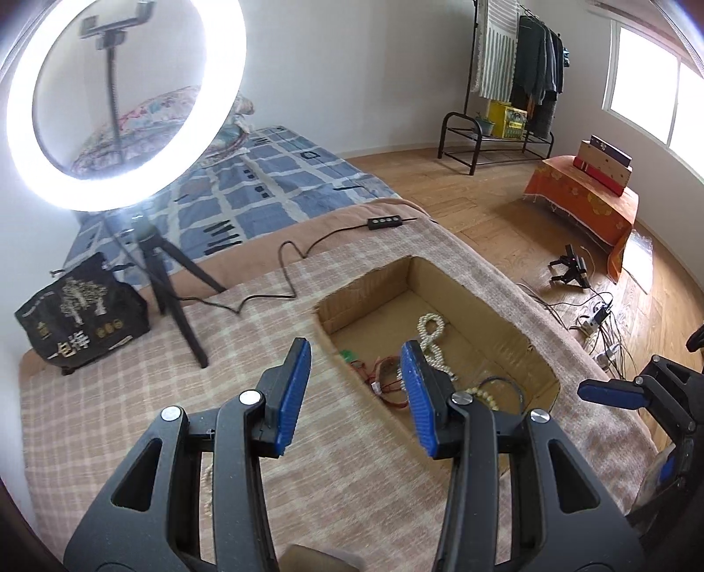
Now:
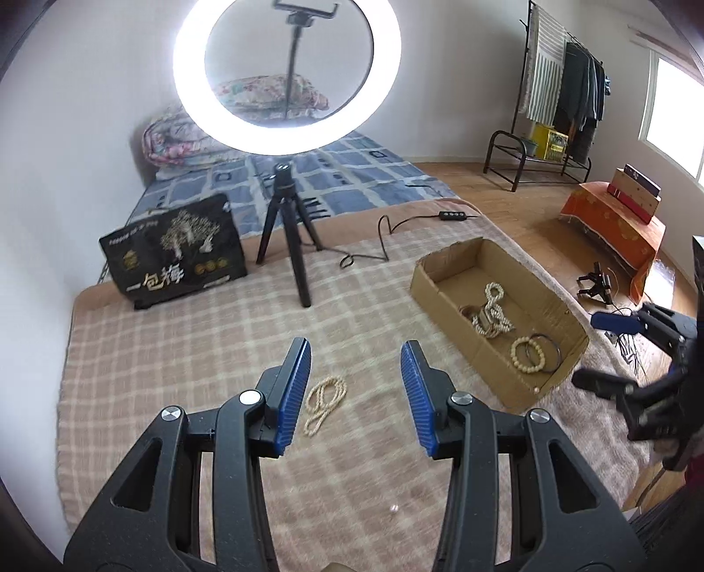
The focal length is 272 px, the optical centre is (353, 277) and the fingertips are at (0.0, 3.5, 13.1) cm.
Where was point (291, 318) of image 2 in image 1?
[186, 383]
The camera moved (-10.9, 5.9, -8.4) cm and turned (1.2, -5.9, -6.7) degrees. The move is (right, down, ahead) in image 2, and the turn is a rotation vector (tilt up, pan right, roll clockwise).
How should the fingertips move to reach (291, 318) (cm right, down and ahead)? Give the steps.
Match in image 1: (186, 383)
Lens distortion: too large to triangulate
Depth by eye ≈ 37.9 cm
Right of the camera ≈ -8.9 cm
Down from the camera ≈ 5.9 cm
From the fingertips = (right, down, depth) − fingertips = (-8.9, 5.9, 37.9) − (0.0, 3.5, 13.1) = (-8.9, 2.4, 24.8) cm
Between the fingers? no
